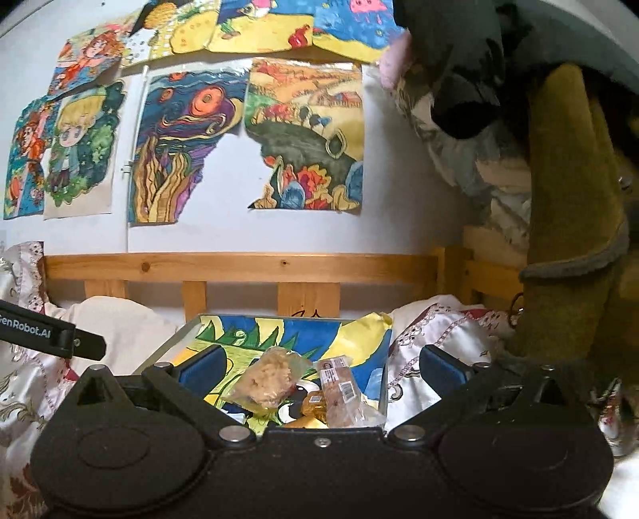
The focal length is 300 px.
Q1. What is the distance between the long wrapped bar at [340, 395] and the olive cloth at [567, 200], measured point to point?
A1. 0.303 metres

Q2. Estimate how far from the lens the spot at [184, 74] is.
A2. 0.531 metres

Q3. The wall at [223, 183] vs the olive cloth at [567, 200]: is the first one farther from the camera? Yes or no?
A3. yes

